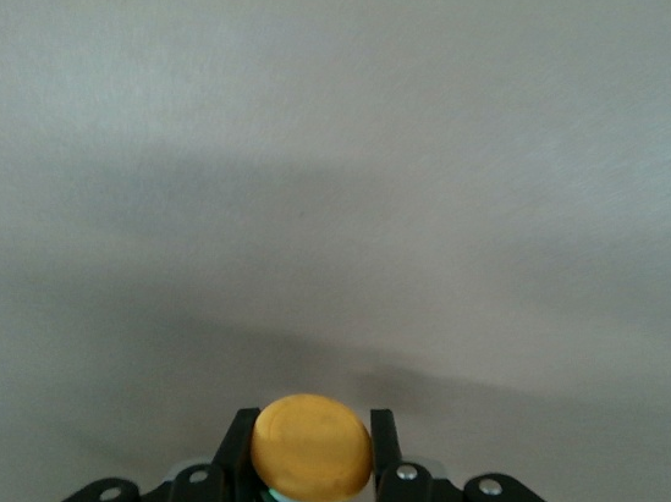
[request] From this vantage point, how far off is the surface at (71, 290)?
[reply] approx. 8.6 inches
[request] Tell me the distance between the camera and the button at (312, 447).
[reply] approx. 5.4 inches
[request] From where this photo was taken, how far away is the surface at (478, 94)?
[reply] approx. 7.1 inches
[request] Tell me which of the surface at (562, 375) and the surface at (9, 279) is more distant from the lens.
[reply] the surface at (9, 279)
[request] Report the depth value at the surface at (81, 246).
[reply] approx. 8.4 inches
[request] Does the gap between the lens and the surface at (557, 56) exceed 9 inches?
[reply] no
[request] The button at (312, 447) and the surface at (9, 279): distance?
[reply] approx. 6.9 inches
[request] Estimate the camera's range to the surface at (158, 197).
[reply] approx. 8.0 inches
